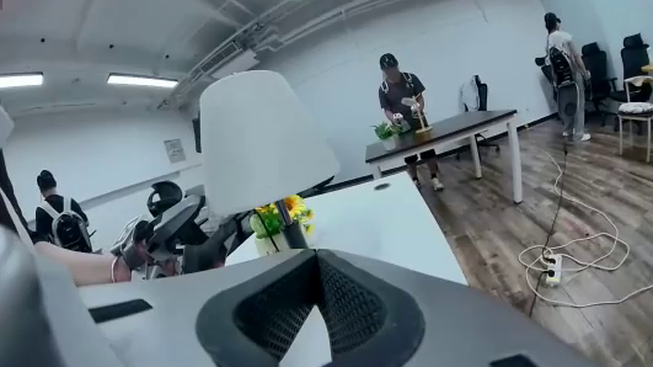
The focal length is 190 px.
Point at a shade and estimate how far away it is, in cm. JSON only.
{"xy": [260, 139], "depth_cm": 21.8}
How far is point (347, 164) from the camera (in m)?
3.447
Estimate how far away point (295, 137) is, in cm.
23.4
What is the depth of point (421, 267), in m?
0.260
